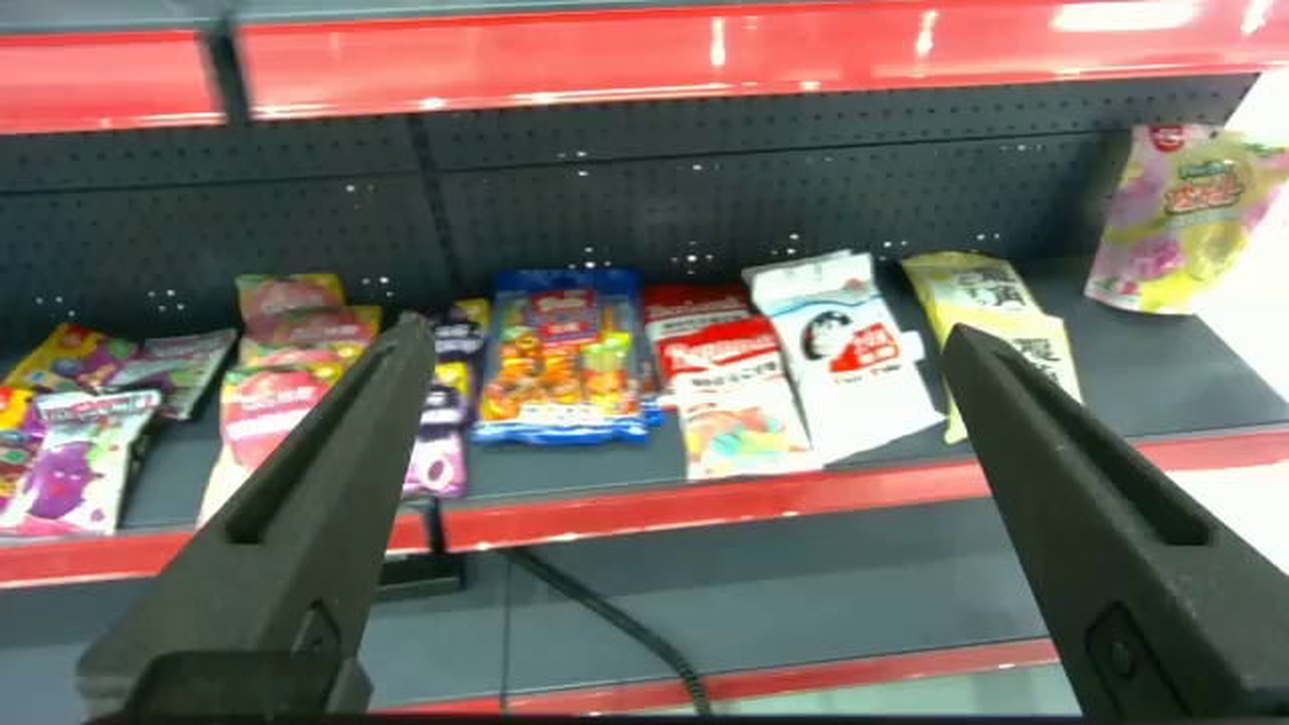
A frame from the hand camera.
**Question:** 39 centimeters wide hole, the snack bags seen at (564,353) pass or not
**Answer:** Yep

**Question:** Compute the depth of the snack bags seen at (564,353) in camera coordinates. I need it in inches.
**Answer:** Roughly 26.2 inches from the viewpoint.

